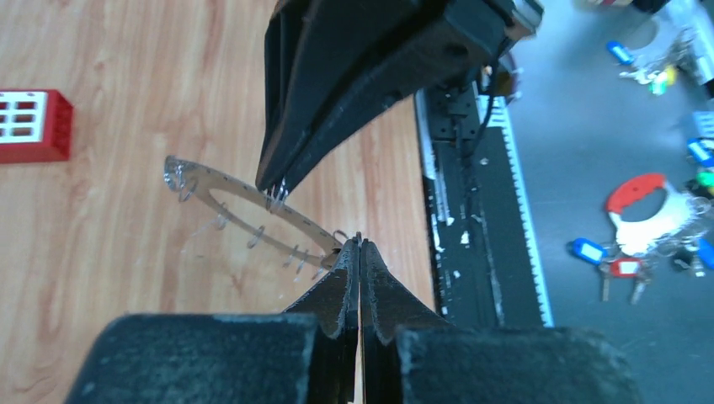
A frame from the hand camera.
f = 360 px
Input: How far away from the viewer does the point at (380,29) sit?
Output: Estimated at 10.4 cm.
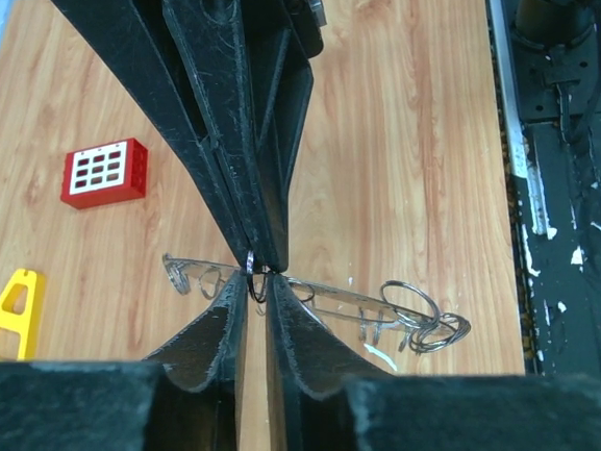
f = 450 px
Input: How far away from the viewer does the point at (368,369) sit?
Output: Estimated at 7.7 cm.
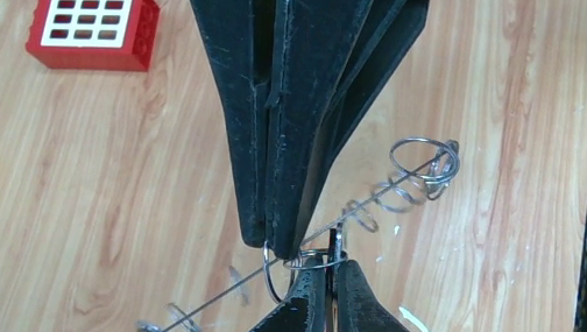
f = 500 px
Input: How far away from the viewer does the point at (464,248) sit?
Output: Estimated at 36.6 cm.
